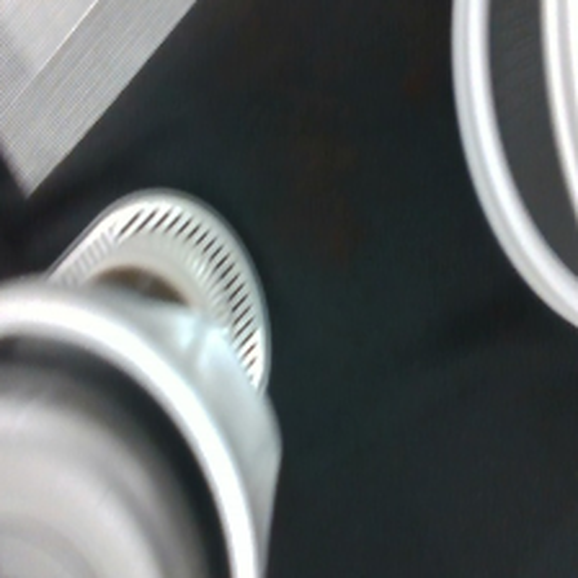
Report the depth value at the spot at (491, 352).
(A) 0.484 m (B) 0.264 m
A
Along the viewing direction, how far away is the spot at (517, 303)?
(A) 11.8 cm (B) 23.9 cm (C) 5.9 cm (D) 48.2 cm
D
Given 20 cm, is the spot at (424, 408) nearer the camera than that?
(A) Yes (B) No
B
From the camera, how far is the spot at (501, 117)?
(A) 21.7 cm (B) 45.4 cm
B
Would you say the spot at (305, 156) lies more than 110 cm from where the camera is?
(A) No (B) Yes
A
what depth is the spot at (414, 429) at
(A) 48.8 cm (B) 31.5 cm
A
